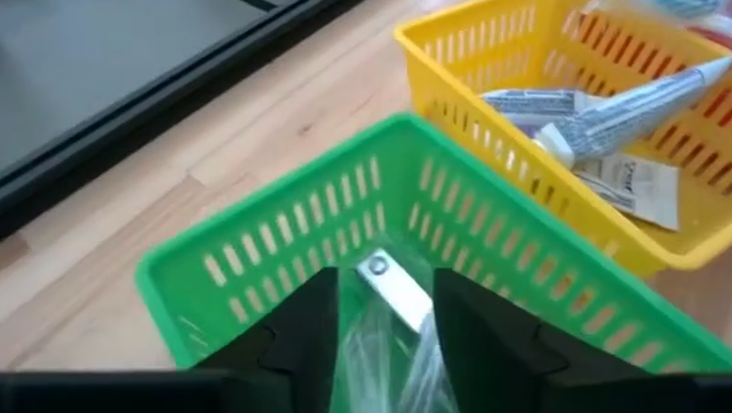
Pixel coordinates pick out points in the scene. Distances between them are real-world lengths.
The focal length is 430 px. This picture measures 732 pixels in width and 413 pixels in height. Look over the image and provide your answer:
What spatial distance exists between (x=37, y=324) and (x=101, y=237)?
0.148 ft

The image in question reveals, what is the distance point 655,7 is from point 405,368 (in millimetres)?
180

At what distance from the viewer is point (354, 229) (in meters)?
0.178

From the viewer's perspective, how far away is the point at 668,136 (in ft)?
0.718

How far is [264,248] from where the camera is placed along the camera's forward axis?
152mm

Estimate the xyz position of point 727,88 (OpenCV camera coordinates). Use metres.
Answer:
(0.155, -0.051, 0.191)

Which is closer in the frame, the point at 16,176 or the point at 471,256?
the point at 471,256

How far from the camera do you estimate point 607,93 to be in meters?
0.235

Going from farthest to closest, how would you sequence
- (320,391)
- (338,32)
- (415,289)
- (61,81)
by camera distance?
(61,81)
(338,32)
(415,289)
(320,391)

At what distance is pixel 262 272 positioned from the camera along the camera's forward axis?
15.7cm

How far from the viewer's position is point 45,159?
8.32 inches

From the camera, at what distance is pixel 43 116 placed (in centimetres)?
152.3

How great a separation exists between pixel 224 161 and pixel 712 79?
0.222m

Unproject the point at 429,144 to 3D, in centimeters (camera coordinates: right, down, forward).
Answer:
(2.3, -2.3, 16.0)

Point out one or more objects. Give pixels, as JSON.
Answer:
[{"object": "clear-wrapped toiletry", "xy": [383, 321]}]

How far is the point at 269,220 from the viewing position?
0.484 ft

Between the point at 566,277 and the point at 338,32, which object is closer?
the point at 566,277

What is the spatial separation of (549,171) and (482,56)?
0.364ft
